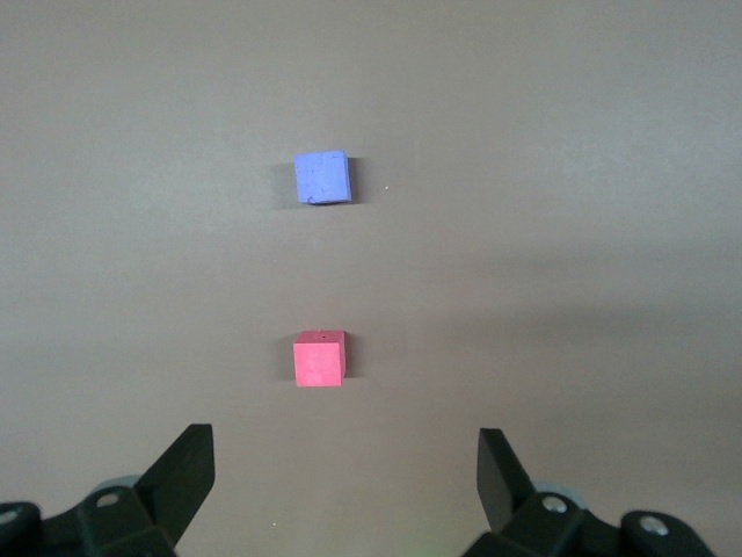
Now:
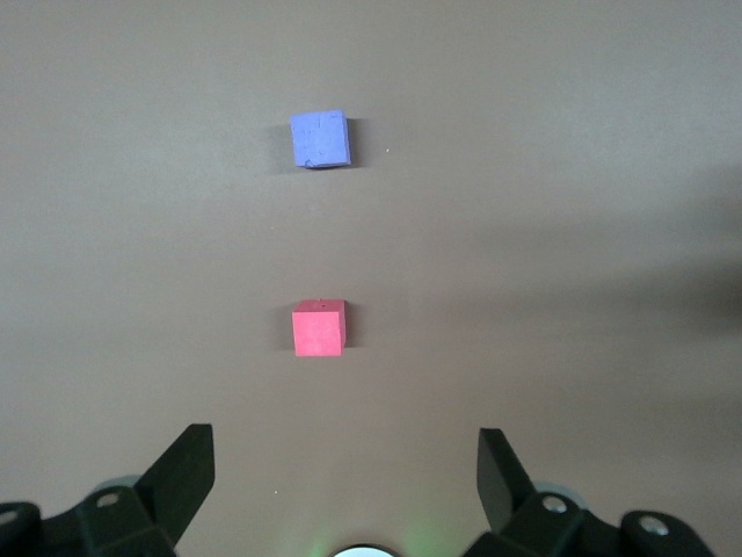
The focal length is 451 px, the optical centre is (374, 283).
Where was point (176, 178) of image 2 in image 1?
[183, 213]
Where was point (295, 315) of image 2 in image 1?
[296, 346]
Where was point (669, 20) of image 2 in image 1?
[650, 68]
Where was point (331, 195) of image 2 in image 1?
[332, 230]
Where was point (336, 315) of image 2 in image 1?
[337, 346]
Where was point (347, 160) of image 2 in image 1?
[348, 197]
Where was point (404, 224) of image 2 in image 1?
[402, 257]
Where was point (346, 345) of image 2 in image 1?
[345, 375]
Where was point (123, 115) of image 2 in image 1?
[134, 153]
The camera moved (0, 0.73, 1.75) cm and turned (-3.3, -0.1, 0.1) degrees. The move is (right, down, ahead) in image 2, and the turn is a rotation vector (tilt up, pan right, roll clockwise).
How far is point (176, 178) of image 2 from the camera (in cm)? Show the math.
In image 1: (183, 213)
Lens distortion: small
With the camera's turn undone = (183, 213) rotated by (3.3, 0.1, -0.1) degrees = (182, 187)
Shift in y = 187 - 178 = 9 px, too small to triangulate
Depth ~ 59.6 cm
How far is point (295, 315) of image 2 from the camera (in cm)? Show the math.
In image 1: (296, 346)
Lens distortion: small
With the camera's turn undone = (296, 346) rotated by (3.3, 0.1, -0.1) degrees = (297, 320)
Shift in y = 320 - 315 = 5 px, too small to triangulate
Depth ~ 57.3 cm
